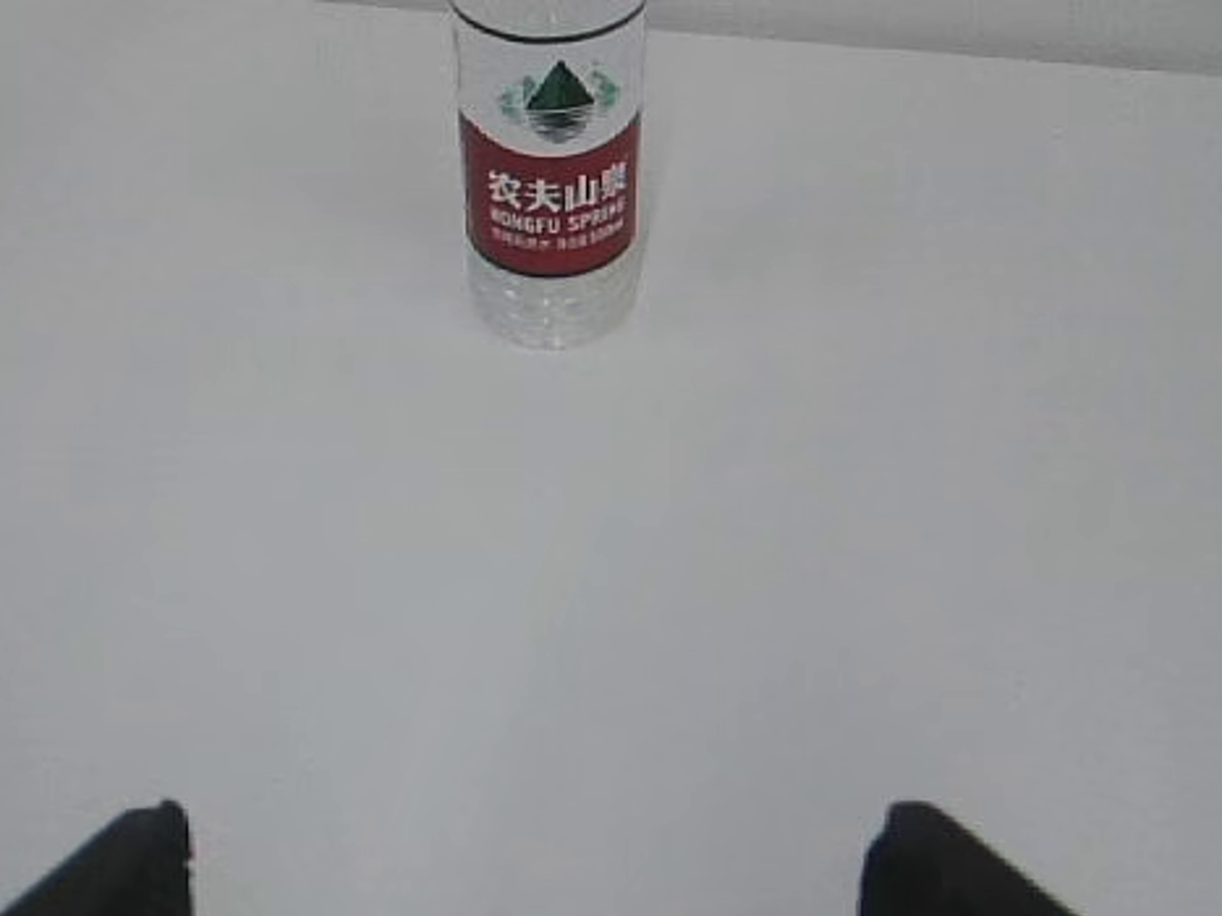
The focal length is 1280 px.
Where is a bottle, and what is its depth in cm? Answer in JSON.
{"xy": [550, 66], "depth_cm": 39.3}
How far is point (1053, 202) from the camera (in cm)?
53.0
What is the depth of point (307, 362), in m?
0.485
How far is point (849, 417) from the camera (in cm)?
46.0
